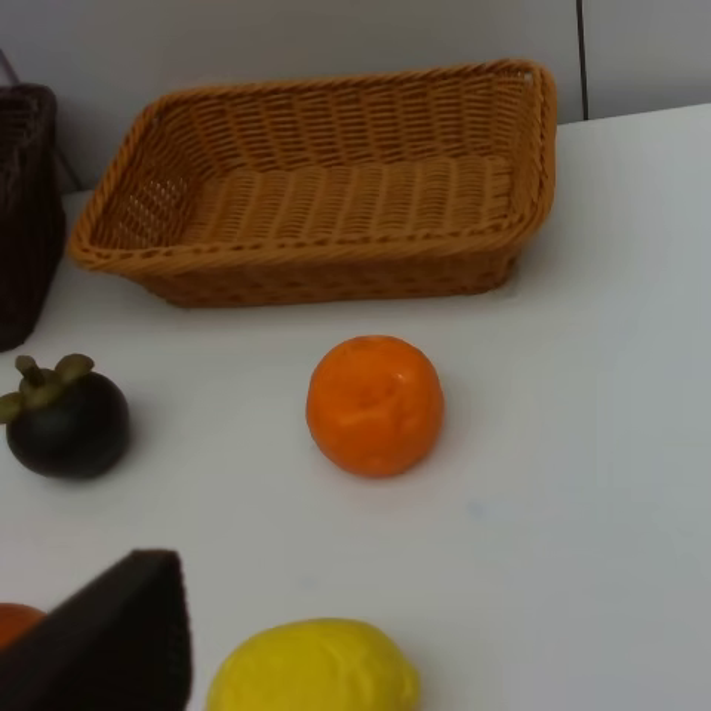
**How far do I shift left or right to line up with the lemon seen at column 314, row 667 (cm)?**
That's 5.9 centimetres to the left.

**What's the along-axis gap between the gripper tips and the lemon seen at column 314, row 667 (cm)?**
Roughly 17.5 centimetres ahead of the tips.

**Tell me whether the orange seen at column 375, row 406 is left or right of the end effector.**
Easy: left.

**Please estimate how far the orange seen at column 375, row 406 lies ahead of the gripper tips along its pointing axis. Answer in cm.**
Roughly 30.3 centimetres ahead of the tips.

